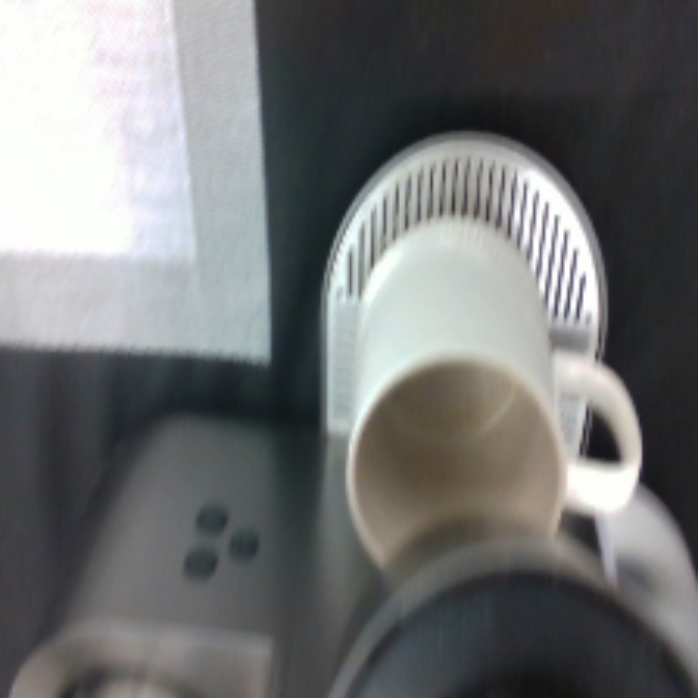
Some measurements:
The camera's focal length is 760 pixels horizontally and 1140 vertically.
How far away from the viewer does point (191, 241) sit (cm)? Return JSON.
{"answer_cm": 43.0}
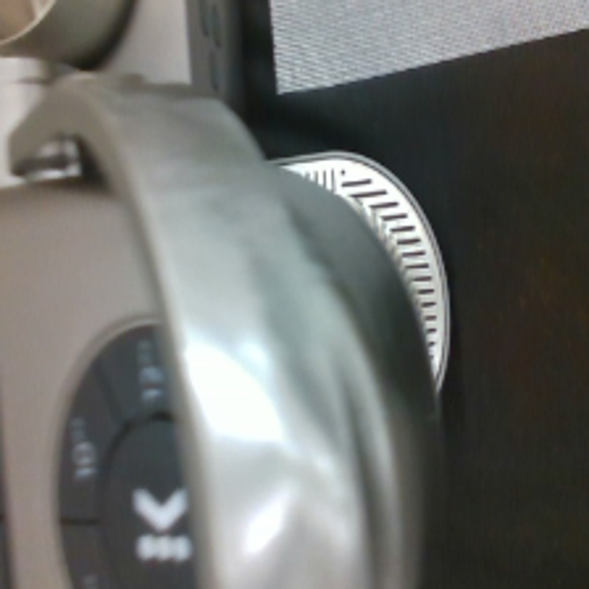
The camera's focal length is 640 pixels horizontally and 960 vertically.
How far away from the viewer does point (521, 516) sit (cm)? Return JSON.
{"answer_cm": 44.4}
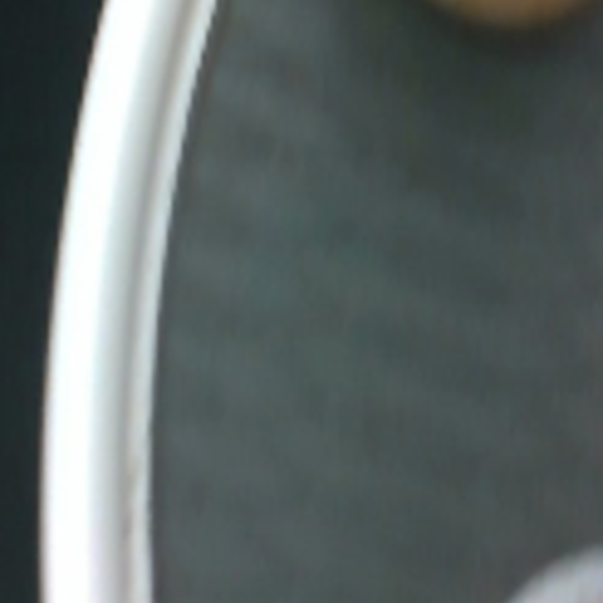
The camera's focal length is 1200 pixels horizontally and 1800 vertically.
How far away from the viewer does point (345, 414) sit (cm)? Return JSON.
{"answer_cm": 20.8}
